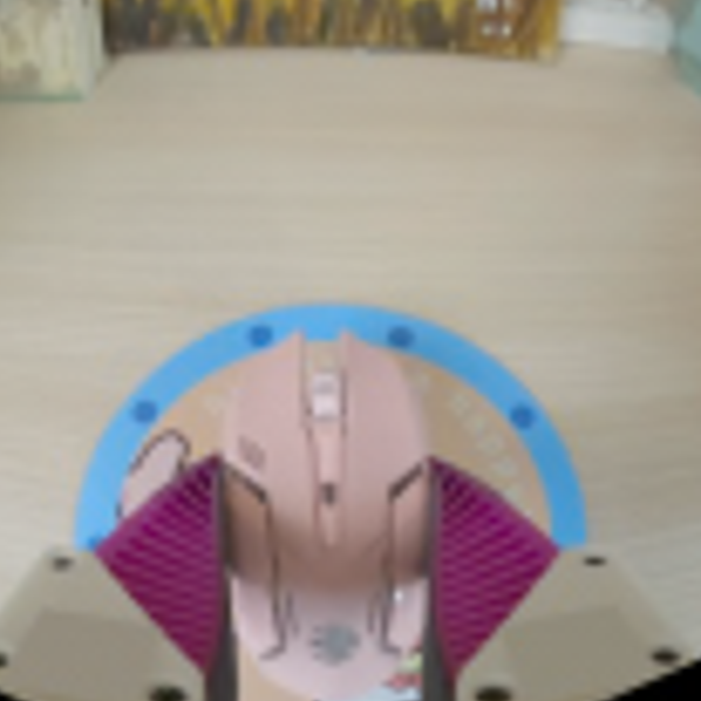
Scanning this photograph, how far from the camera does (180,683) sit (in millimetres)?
75

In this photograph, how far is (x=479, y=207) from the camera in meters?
0.33

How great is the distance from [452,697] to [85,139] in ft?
1.24

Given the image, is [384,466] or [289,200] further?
[289,200]

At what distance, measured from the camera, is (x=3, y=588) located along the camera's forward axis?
0.21m

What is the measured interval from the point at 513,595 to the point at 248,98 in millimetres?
353

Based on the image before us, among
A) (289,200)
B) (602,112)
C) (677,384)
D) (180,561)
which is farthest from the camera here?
(602,112)

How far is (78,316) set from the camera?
0.925ft

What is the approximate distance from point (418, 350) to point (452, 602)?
0.19 metres

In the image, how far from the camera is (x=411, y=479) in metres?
0.14

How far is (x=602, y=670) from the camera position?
0.245 ft

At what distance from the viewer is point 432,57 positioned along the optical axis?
0.39m

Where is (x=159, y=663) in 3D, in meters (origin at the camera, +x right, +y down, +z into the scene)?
(-0.028, 0.050, 0.079)

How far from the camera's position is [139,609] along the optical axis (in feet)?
0.30

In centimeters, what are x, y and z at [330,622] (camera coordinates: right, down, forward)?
(-0.4, 7.0, 14.1)

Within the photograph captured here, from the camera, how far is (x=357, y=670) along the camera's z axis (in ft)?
0.49

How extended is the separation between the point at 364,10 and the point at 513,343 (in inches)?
9.85

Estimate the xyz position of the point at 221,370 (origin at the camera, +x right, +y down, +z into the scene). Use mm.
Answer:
(-59, 10, 271)

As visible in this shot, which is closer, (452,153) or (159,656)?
(159,656)

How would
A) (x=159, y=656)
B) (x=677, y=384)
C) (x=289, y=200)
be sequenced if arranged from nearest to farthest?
1. (x=159, y=656)
2. (x=677, y=384)
3. (x=289, y=200)

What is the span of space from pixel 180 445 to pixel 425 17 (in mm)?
318

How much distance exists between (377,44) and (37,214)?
0.26 metres

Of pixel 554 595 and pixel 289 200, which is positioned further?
pixel 289 200
